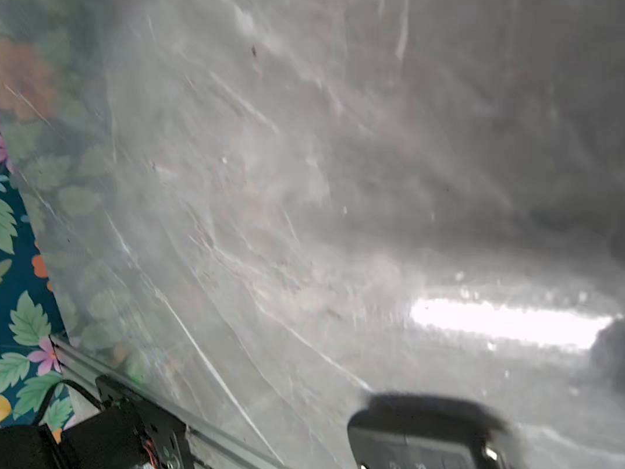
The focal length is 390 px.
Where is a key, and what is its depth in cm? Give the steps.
Location: (429, 460)
Opposite edges: (347, 428), (518, 468)
Size in pixels = √((518 - 347)² + (468 - 428)²) = 176 px
Physical size ≈ 6.8 cm
Depth = focal length × physical size / size in pixels = 390 × 6.8 / 176 = 15.1 cm
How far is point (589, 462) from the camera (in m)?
0.13
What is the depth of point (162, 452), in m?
0.38
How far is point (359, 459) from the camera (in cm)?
17.7
